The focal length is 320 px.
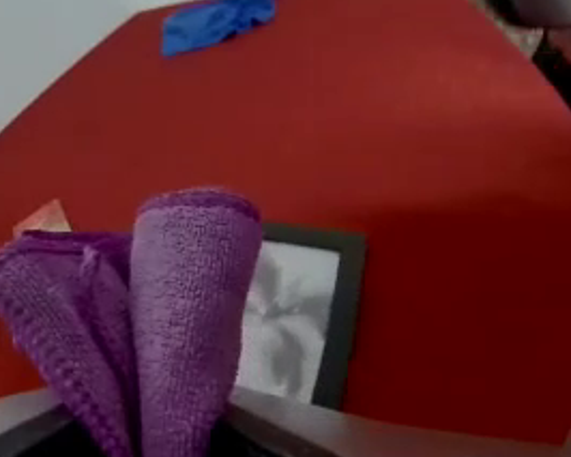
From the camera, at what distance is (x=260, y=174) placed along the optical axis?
286mm

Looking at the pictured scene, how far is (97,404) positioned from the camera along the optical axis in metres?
0.07

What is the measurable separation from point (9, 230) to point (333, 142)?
1.095 ft

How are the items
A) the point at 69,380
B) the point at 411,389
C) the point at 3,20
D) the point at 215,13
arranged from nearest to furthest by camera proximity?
the point at 69,380, the point at 411,389, the point at 3,20, the point at 215,13

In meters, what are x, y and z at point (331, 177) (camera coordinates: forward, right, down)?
(0.281, 0.039, -0.042)

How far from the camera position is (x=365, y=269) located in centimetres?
22.4

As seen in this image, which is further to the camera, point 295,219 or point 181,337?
point 295,219

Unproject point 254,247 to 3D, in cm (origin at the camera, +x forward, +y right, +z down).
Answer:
(10.0, -0.9, 0.6)

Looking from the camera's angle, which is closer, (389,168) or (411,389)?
(411,389)

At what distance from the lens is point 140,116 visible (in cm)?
36.3

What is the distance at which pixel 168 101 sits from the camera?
382 mm

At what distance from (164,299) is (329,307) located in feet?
0.43

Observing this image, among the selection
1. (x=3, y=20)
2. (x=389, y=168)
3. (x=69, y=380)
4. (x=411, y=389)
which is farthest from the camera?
(x=3, y=20)

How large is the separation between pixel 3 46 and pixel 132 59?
24.1cm

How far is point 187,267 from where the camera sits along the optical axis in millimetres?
84

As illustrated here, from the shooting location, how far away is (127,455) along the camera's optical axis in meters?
0.07

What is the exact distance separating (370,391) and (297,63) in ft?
1.30

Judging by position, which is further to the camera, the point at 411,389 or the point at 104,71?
the point at 104,71

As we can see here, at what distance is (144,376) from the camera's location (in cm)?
7.5

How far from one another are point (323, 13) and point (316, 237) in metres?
0.52

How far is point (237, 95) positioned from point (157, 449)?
0.38 m

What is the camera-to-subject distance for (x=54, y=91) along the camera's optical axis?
1.510 ft

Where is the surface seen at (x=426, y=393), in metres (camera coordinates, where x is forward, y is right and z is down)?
(0.174, 0.080, 0.086)
